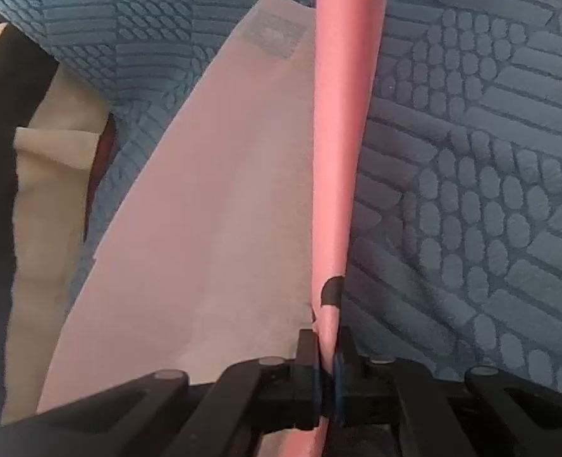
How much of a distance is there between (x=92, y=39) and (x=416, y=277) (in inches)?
11.55

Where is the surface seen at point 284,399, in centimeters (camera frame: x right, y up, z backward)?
(0.0, -3.4, -8.9)

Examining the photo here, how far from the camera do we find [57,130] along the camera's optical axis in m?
0.35

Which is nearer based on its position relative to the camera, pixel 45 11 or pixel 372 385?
pixel 372 385

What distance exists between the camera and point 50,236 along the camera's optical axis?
34.4 cm

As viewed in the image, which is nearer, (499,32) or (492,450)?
(492,450)

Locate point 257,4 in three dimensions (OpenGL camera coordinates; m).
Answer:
(-0.016, 0.130, -0.254)

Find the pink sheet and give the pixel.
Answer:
(344,102)

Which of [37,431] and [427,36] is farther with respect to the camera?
[427,36]

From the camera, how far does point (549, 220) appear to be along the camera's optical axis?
0.464 feet

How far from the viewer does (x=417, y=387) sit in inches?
3.24

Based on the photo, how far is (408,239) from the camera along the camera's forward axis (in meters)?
0.18

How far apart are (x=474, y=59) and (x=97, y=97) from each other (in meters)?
0.32

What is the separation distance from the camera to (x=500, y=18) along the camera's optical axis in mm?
190

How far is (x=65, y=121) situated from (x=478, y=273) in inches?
13.64

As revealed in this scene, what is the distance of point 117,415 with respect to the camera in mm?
75

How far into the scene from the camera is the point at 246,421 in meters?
0.08
